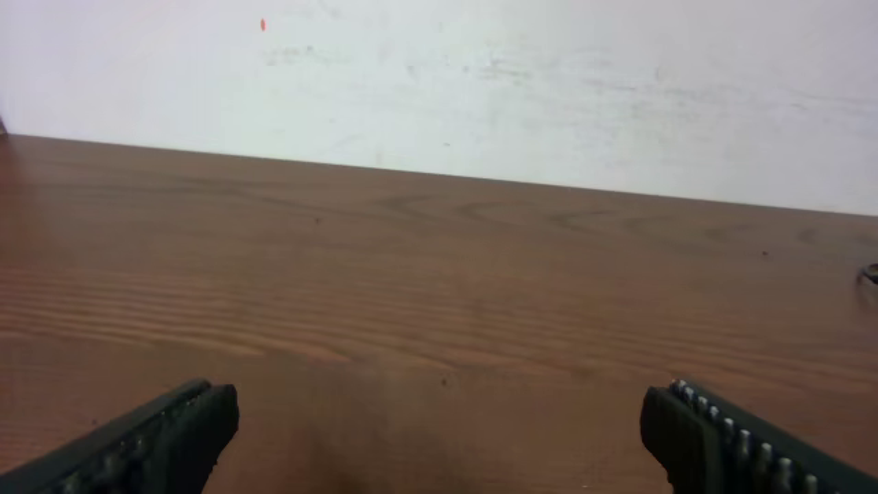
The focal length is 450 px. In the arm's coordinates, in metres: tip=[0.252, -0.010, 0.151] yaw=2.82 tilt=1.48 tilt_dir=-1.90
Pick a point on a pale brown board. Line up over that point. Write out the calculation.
Pale brown board: pixel (441, 320)
Going straight down, the gripper lands: below the picture
Gap right in the picture ≈ 0.017 m
Gap up in the picture ≈ 0.215 m
Picture right, in the arm's axes = (cos(yaw), sin(yaw)) = (cos(2.82), sin(2.82)) = (-0.949, 0.316)
Picture up, in the arm's axes = (-sin(yaw), cos(yaw)) = (-0.316, -0.949)
Move = gap right × picture right + gap up × picture up = 0.017 × (-0.949, 0.316) + 0.215 × (-0.316, -0.949) = (-0.084, -0.199) m
Target = tip + move = (0.252, -0.010) + (-0.084, -0.199) = (0.168, -0.209) m
Distance to move = √((-0.084)² + (-0.199)²) = 0.216 m
Lined up already (within 0.02 m)? 0.216 ≥ 0.02, so no
